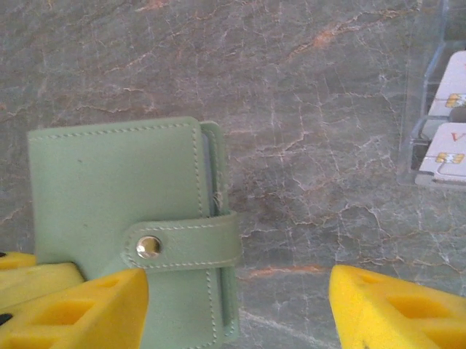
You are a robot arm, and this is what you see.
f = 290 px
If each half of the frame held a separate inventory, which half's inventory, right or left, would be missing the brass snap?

Right

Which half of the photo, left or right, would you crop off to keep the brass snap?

Right

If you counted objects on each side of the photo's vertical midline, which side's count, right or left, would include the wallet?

Left

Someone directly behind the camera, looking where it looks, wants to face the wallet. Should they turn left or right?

Left

